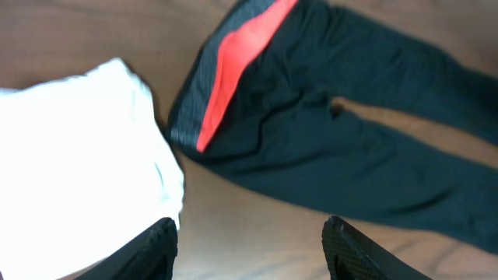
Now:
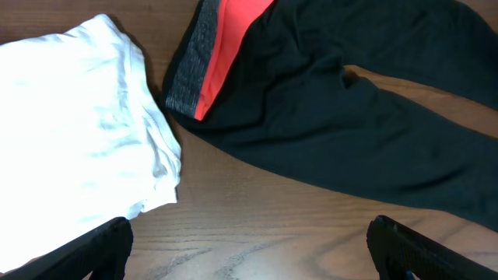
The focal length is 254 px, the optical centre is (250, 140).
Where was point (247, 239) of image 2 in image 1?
[247, 263]
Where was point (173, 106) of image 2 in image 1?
[178, 138]
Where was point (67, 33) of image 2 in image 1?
[86, 75]
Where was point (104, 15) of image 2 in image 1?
[119, 59]
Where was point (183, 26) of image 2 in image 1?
[187, 68]
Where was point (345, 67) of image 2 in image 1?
[333, 99]
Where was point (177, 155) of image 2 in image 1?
[181, 183]
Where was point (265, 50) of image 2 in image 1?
[260, 87]
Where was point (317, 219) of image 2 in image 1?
[313, 242]
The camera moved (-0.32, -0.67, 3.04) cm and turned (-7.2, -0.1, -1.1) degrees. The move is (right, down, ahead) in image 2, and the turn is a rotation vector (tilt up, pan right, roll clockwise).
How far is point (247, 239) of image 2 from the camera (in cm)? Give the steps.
Match in image 1: (247, 263)
Lens distortion: small
Without the rotation = (247, 263) rotated by (7.2, 0.1, 1.1) degrees = (246, 226)
Disparity in y = 226 - 239 = -13 px
Pixels from centre = 226 - 140 = 86 px
Depth = (focal length · move down - pixels from centre · move ahead) / disparity = (254 · (-0.67) - 86 · 3.04) / (-13) = (-170.18 - 261.44) / (-13) = -431.62 / (-13) = 33.2 cm
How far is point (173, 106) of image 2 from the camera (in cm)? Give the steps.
Match in image 1: (178, 138)
Lens distortion: small
Without the rotation = (178, 138) rotated by (7.2, 0.1, 1.1) degrees = (178, 104)
Disparity in x = 178 - 173 = 5 px, too small to triangulate
Depth ≈ 31.0 cm
